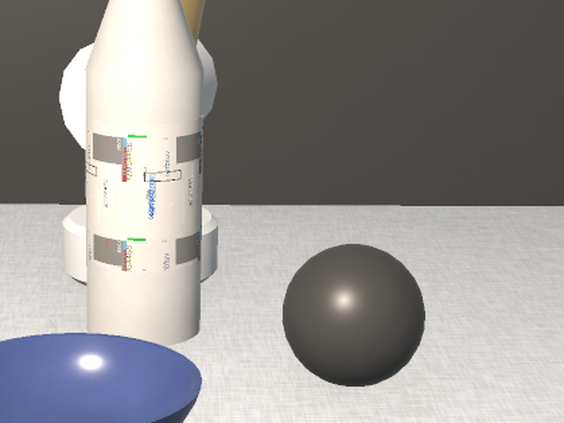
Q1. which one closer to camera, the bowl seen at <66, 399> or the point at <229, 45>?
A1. The bowl seen at <66, 399>.

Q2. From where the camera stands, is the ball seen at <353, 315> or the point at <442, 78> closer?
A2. The ball seen at <353, 315>.

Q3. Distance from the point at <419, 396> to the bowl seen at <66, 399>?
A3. Roughly 163 mm.

